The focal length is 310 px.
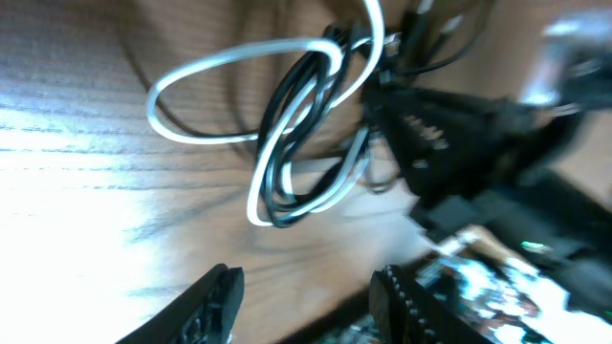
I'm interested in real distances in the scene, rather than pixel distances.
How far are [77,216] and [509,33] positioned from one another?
0.431 metres

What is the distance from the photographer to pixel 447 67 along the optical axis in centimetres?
28.9

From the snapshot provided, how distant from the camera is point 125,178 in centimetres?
13.9

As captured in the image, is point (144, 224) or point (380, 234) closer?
point (144, 224)

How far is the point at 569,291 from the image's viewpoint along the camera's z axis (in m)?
0.180

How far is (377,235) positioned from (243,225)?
20.7 centimetres

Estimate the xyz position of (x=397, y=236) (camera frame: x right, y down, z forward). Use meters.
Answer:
(0.119, 0.085, 0.413)

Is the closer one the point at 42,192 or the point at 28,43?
the point at 28,43

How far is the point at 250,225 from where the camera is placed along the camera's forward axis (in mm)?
209

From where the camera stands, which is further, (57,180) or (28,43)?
(57,180)

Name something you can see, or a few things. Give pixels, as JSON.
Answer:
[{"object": "white cable", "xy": [195, 71]}, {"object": "black cable", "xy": [274, 106]}]

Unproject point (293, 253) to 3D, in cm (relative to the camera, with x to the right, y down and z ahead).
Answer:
(-1.3, 6.8, 26.2)

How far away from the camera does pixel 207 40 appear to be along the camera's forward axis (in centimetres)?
13.4

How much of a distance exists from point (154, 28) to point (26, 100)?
5.0cm

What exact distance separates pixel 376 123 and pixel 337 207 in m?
0.085

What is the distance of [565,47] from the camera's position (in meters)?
0.134

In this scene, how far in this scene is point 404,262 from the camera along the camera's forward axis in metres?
0.496

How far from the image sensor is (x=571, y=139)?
14.8cm
